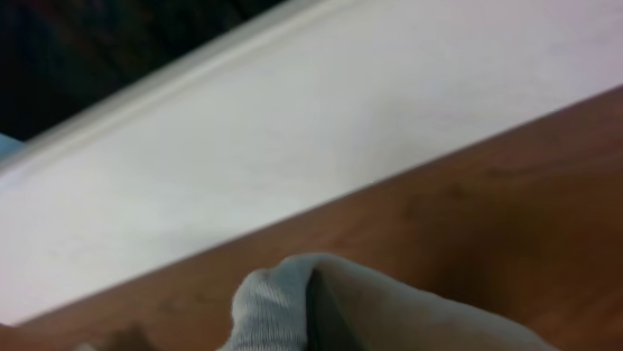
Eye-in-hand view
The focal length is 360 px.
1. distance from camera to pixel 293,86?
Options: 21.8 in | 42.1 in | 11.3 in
21.8 in
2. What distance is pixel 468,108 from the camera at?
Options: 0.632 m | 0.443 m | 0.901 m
0.632 m
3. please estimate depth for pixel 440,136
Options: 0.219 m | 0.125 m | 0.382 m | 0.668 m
0.668 m
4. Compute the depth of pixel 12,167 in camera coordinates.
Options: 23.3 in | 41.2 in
23.3 in
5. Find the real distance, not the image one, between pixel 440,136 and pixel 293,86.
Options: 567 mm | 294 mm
294 mm
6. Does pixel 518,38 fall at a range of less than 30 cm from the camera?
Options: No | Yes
No
